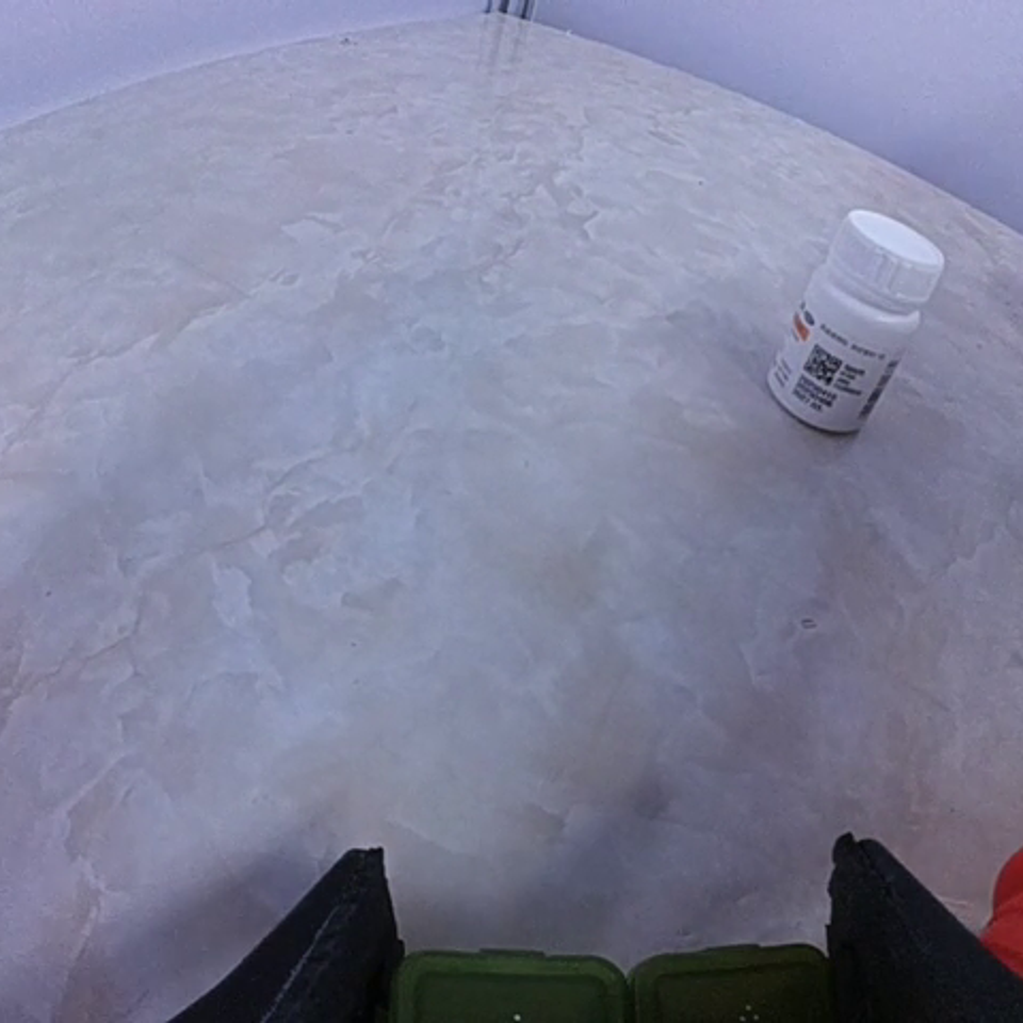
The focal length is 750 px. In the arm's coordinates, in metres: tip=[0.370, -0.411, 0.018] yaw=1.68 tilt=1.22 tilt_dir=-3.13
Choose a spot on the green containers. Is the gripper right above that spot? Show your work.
Green containers: pixel (612, 992)
Going straight down, the gripper lands at: (582, 913)
Gap right in the picture ≈ -0.003 m
Gap up in the picture ≈ -0.017 m
Picture right, in the arm's axes = (cos(yaw), sin(yaw)) = (cos(1.68), sin(1.68)) = (-0.109, 0.994)
Picture up, in the arm's axes = (-sin(yaw), cos(yaw)) = (-0.994, -0.109)
Move = gap right × picture right + gap up × picture up = -0.003 × (-0.109, 0.994) + (-0.017) × (-0.994, -0.109) = (0.017, -0.001) m
Target = tip + move = (0.370, -0.411) + (0.017, -0.001) = (0.387, -0.412) m
Distance to move = √(0.017² + (-0.001)²) = 0.017 m
Lined up (within 0.02 m)? 0.017 < 0.02, so yes
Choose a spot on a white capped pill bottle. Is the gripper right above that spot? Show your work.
White capped pill bottle: pixel (853, 320)
Going straight down, the gripper lands at: (582, 913)
Gap right in the picture ≈ 0.063 m
Gap up in the picture ≈ 0.136 m
Picture right, in the arm's axes = (cos(yaw), sin(yaw)) = (cos(1.68), sin(1.68)) = (-0.109, 0.994)
Picture up, in the arm's axes = (-sin(yaw), cos(yaw)) = (-0.994, -0.109)
Move = gap right × picture right + gap up × picture up = 0.063 × (-0.109, 0.994) + 0.136 × (-0.994, -0.109) = (-0.142, 0.048) m
Target = tip + move = (0.370, -0.411) + (-0.142, 0.048) = (0.228, -0.363) m
Distance to move = √((-0.142)² + 0.048²) = 0.150 m
Lined up (within 0.02 m)? 0.150 ≥ 0.02, so no
